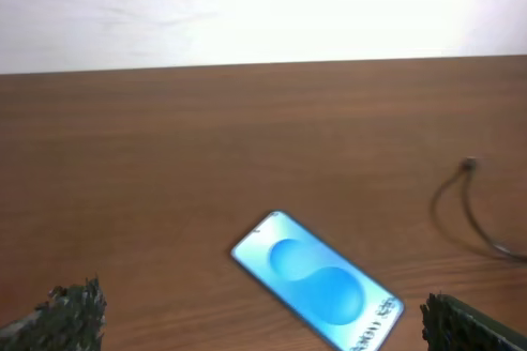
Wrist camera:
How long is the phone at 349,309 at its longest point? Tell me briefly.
Approximately 15.8 centimeters.
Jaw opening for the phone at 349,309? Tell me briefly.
Approximately 7.3 centimeters.
